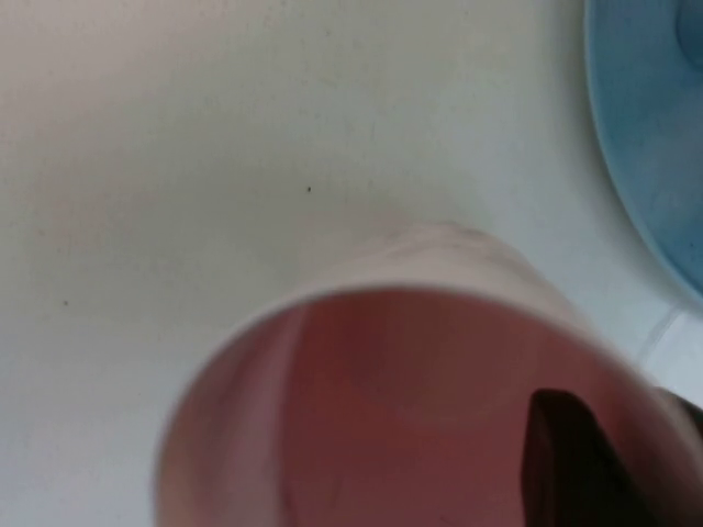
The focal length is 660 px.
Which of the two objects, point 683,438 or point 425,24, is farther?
point 425,24

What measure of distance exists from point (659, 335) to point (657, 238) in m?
0.04

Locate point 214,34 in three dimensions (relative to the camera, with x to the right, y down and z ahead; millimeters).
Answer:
(-38, -68, 191)

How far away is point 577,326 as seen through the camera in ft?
0.65

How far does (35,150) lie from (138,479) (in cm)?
9.9

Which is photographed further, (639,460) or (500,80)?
(500,80)

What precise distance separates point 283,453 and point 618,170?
4.96 inches

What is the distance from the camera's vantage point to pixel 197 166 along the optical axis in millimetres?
193

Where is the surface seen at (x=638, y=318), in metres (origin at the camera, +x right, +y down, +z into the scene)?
(0.094, 0.015, 0.216)

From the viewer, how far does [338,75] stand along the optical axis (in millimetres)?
196

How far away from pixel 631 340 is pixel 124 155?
0.17 meters

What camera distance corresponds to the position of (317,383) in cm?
17.8

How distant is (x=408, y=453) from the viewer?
0.18 metres

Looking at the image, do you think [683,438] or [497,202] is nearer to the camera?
[683,438]

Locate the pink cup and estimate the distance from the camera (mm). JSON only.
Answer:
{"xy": [385, 396], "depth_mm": 187}

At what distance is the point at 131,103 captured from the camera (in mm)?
189

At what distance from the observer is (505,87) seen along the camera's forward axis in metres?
0.20

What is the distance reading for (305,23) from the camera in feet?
0.64
